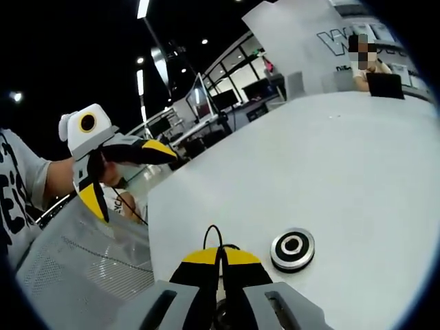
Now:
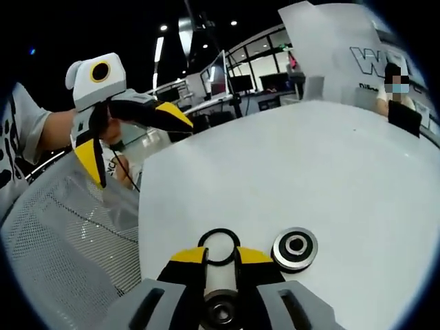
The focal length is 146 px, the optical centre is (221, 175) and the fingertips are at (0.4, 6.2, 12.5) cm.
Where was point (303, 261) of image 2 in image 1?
[300, 259]
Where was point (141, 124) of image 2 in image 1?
[134, 163]
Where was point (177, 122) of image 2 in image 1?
[163, 156]
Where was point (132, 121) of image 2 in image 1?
[125, 162]
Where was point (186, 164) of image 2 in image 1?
[187, 189]
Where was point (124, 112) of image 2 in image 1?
[117, 155]
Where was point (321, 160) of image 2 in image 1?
[310, 156]
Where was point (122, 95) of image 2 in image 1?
[112, 140]
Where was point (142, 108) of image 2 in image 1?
[131, 149]
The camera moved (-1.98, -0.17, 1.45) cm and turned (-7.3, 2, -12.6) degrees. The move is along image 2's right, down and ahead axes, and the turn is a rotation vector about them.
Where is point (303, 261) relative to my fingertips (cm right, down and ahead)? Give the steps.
Same point in image 1: (300, 259)
Lens distortion: too large to triangulate
Depth ≈ 9.1 cm
Right of the camera ≈ 6.8 cm
Down from the camera ≈ 7.1 cm
From the fingertips = (right, down, depth) - fingertips = (6.8, 7.1, 9.1) - (0.4, 6.2, 12.5) = (6.4, 0.9, -3.4) cm
Between the fingers? no
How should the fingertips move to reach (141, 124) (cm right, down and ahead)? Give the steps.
Same point in image 1: (134, 163)
Lens distortion: too large to triangulate
Depth ≈ 14.5 cm
Right of the camera ≈ -9.3 cm
Down from the camera ≈ -5.9 cm
From the fingertips = (right, down, depth) - fingertips = (-9.3, -5.9, 14.5) - (0.4, 6.2, 12.5) = (-9.7, -12.1, 2.0) cm
Between the fingers? no
